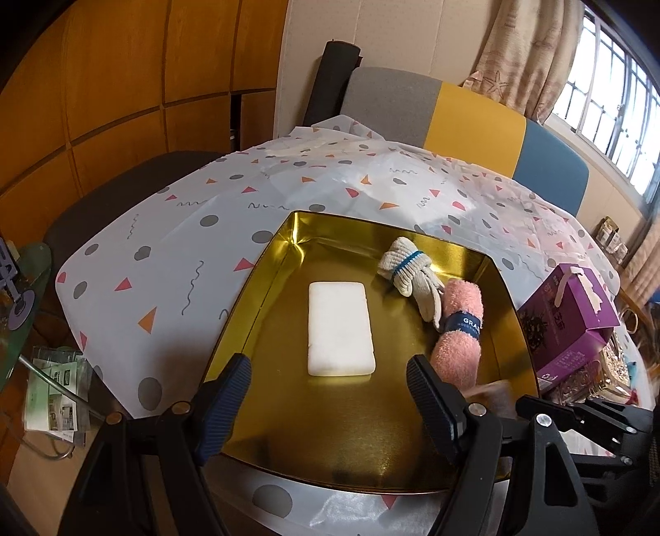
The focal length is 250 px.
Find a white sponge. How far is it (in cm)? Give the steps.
Position in the image: (340, 328)
Edge pixels: (308, 329), (370, 329)
Span in pixels = 370 - 308 = 62 px
Actual span ≈ 5.7 cm
Distance from the camera = focal length * actual span / span in pixels = 250 * 5.7 / 62 = 23.0 cm
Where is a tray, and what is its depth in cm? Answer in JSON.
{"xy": [354, 434], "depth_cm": 18.1}
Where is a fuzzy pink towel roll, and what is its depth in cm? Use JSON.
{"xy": [457, 352], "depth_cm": 19.4}
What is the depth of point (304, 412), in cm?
19.1
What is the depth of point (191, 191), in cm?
43.4
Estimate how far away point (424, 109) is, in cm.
75.4
